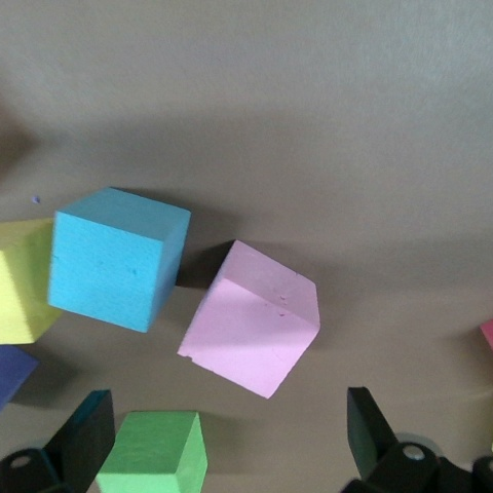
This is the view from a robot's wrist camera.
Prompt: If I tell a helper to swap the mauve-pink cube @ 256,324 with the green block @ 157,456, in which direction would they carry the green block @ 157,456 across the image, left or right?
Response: right

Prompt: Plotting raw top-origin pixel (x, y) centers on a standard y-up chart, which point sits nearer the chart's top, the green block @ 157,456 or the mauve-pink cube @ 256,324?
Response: the green block

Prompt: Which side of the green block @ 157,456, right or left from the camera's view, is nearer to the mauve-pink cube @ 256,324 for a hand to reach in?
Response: right

